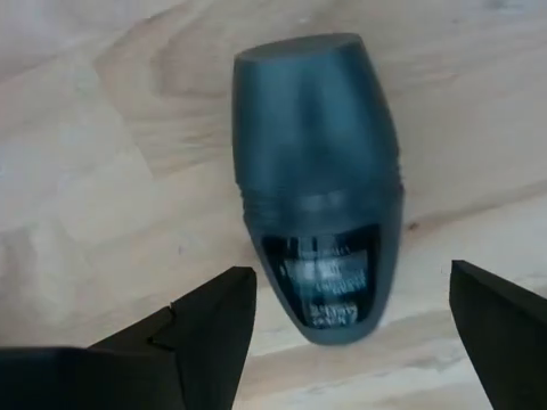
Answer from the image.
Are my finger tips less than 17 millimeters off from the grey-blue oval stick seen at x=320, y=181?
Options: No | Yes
No
